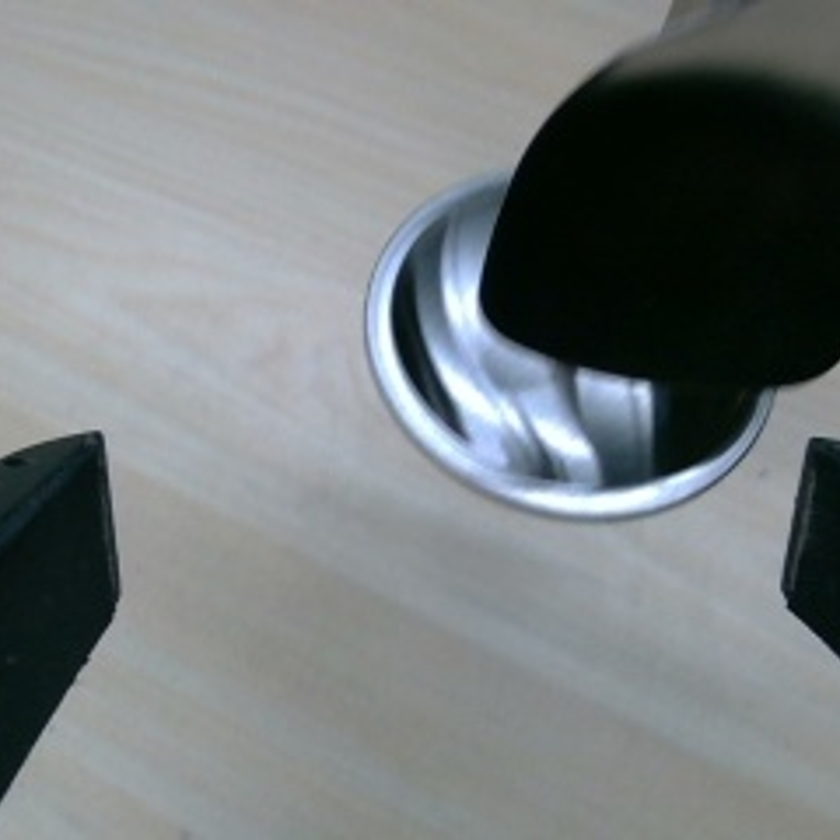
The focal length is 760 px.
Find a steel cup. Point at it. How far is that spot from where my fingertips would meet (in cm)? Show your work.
Where the fingertips would meet: at (443, 478), depth ≈ 11.2 cm
Steel cup: at (467, 411), depth ≈ 25.7 cm
Forward = object depth − fingertip depth = 25.7 − 11.2 = 14.5 cm
Right of the fingertips ≈ 2.0 cm
Down from the fingertips ≈ -1.2 cm
Distance = √(forward² + right² + down²) = √(14.5² + 2.0² + (-1.2)²) = 14.7 cm
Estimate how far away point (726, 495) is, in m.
0.251
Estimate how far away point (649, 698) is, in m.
0.223
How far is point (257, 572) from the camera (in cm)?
23.5
